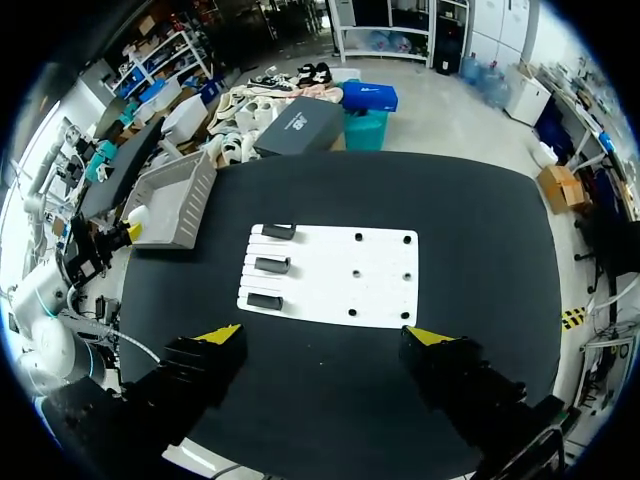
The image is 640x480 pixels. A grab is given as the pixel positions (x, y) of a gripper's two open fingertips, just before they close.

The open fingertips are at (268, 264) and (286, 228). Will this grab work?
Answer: No

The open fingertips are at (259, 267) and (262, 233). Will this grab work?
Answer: No

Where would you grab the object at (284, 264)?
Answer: [[275, 279], [278, 255]]

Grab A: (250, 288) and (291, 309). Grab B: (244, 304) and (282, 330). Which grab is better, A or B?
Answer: A

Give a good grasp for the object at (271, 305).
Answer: [[267, 314], [271, 289]]

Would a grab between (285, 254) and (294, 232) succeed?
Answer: No

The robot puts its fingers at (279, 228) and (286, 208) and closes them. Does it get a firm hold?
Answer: No

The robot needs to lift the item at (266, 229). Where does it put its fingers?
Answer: [[279, 245], [285, 223]]

